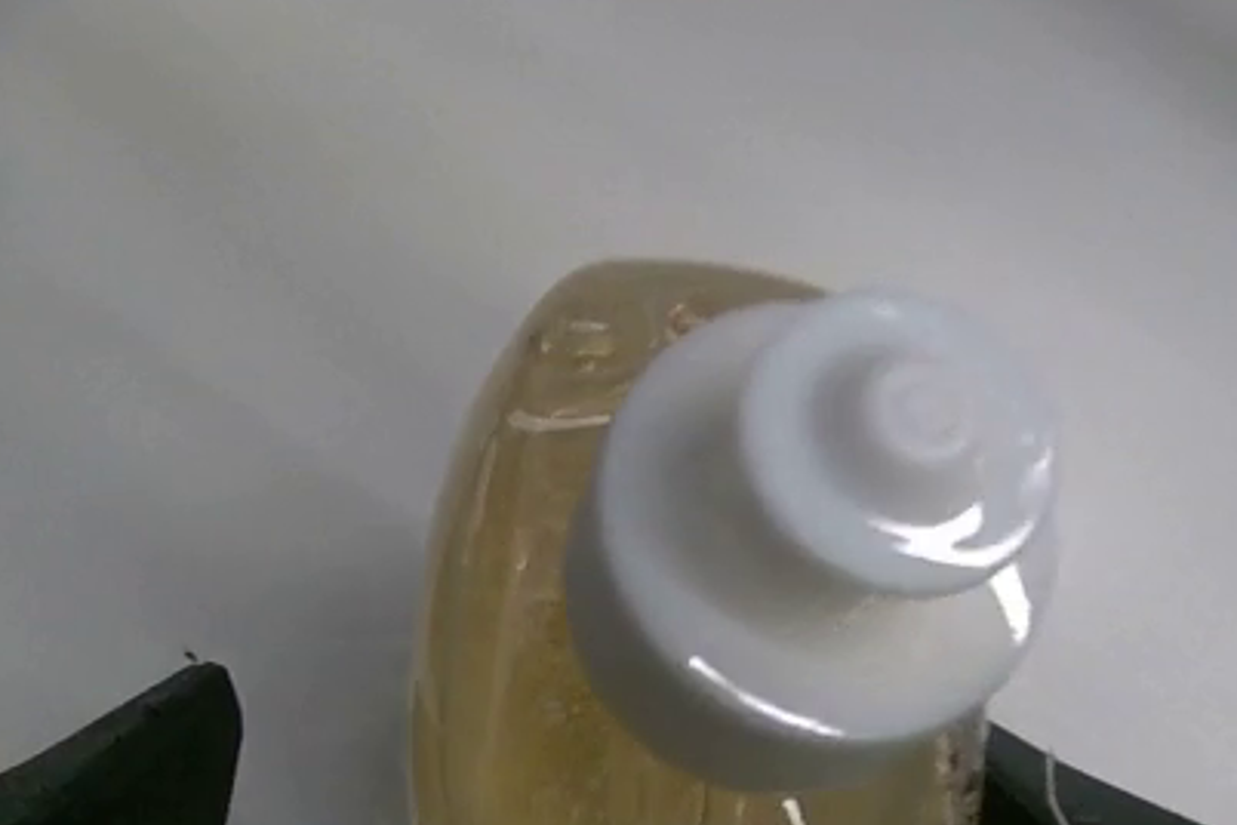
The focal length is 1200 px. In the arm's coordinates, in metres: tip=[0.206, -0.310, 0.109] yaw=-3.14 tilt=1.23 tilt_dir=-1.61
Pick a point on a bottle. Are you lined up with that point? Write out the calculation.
Bottle: at (740, 552)
Where the gripper would land if lowered straight down: (555, 711)
Offset right in the picture ≈ 0.002 m
Offset up in the picture ≈ -0.009 m (measured in the arm's xy plane; from this camera angle, the point appears above the landing spot)
Picture right, in the arm's axes = (cos(yaw), sin(yaw)) = (cos(-3.14), sin(-3.14)) = (-1.000, -0.002)
Picture up, in the arm's axes = (-sin(yaw), cos(yaw)) = (0.002, -1.000)
Move = offset right * picture right + offset up * picture up = 0.002 * (-1.000, -0.002) + (-0.009) * (0.002, -1.000) = (-0.002, 0.009) m
New position = tip + move = (0.206, -0.310) + (-0.002, 0.009) = (0.204, -0.301) m
Distance to move = sqrt((-0.002)^2 + 0.009^2) = 0.009 m
Lined up (within 0.02 m)? 0.009 < 0.02, so yes
